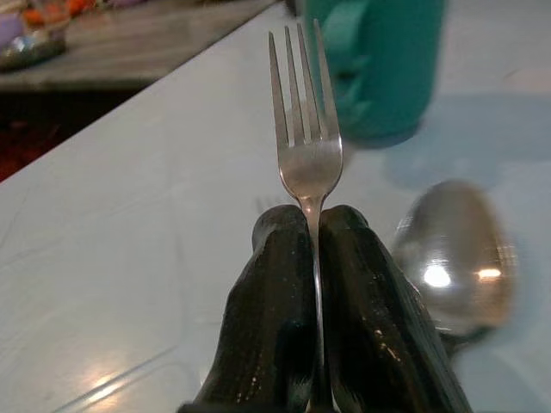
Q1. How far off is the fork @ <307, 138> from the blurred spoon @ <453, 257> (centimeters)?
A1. About 6.6 cm

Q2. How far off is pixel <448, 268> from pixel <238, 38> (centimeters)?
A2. About 46.8 cm

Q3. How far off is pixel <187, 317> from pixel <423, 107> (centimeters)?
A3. About 16.4 cm

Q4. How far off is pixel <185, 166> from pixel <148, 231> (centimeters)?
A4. About 6.4 cm

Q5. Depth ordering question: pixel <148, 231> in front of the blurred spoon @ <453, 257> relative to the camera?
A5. No

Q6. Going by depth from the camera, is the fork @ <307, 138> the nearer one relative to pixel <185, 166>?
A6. Yes

